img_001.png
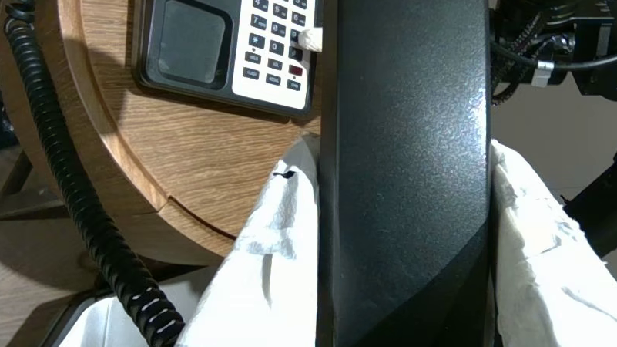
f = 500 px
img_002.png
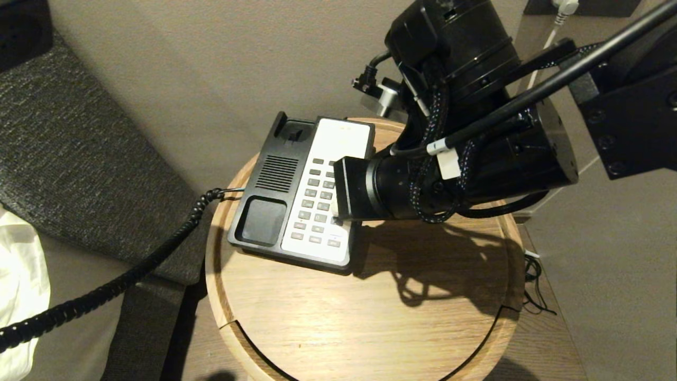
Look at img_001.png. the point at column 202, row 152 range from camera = 406 millimeters
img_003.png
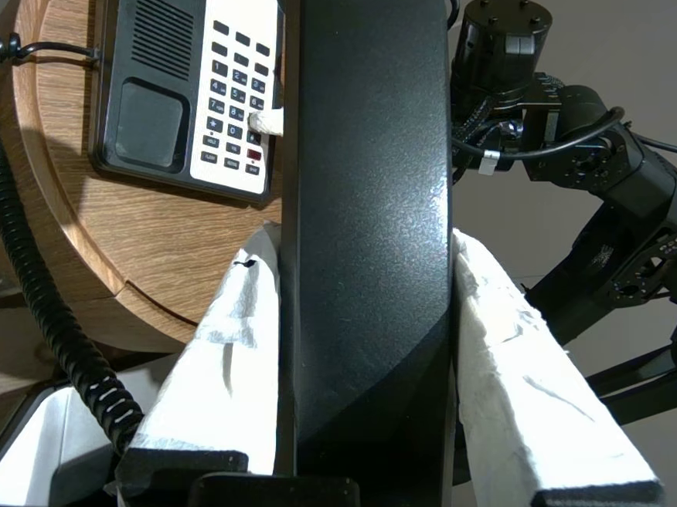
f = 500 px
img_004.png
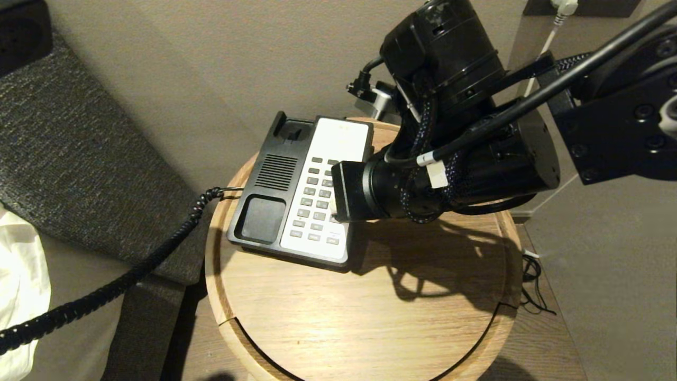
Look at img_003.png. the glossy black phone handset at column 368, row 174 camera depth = 96 millimeters
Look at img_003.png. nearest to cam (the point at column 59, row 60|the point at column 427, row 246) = The point at column 427, row 246
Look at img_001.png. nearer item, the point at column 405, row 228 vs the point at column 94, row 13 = The point at column 405, row 228
